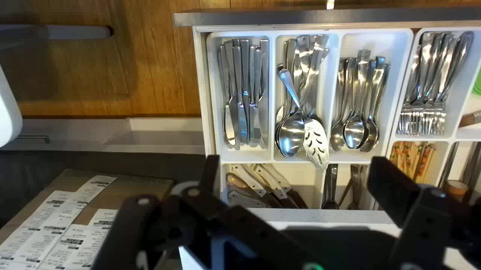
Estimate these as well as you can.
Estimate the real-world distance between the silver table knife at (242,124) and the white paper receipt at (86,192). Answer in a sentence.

From the silver table knife at (242,124) to the white paper receipt at (86,192) it is 104.0 cm.

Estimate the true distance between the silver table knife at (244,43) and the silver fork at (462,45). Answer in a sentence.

The distance from the silver table knife at (244,43) to the silver fork at (462,45) is 39.8 cm.

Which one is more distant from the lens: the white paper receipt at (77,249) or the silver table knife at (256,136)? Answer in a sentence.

Of the white paper receipt at (77,249) and the silver table knife at (256,136), the one farther from the camera is the white paper receipt.

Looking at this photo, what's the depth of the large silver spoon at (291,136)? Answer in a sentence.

In this image, the depth of the large silver spoon at (291,136) is roughly 57.6 cm.

